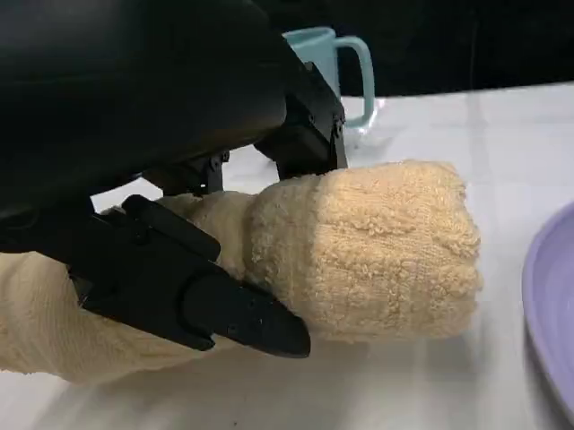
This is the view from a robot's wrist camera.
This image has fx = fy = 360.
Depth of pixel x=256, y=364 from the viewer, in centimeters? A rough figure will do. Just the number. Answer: 14
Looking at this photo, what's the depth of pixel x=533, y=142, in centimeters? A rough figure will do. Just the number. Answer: 25
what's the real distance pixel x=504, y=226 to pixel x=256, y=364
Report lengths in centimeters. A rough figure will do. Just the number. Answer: 14
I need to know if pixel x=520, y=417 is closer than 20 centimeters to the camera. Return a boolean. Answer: True
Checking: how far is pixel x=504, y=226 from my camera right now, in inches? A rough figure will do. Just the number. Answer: 7
